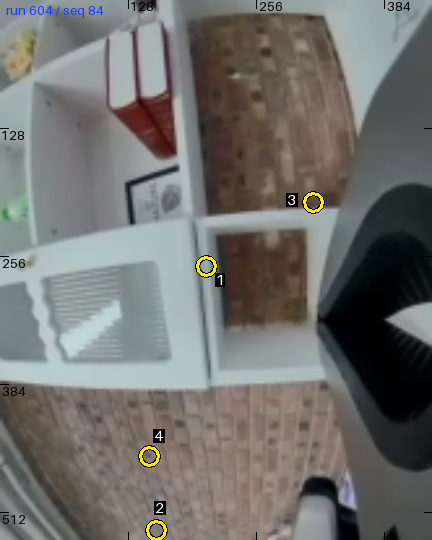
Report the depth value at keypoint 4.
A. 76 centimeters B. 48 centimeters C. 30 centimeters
A
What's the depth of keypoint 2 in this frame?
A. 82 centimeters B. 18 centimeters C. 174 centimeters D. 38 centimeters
A
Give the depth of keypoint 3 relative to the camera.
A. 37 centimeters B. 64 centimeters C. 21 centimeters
B
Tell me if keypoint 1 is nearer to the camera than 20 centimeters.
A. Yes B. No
B
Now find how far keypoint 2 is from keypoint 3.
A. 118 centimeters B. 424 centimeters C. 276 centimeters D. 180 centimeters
D
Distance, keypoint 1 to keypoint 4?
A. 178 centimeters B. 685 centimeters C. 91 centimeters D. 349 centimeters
C
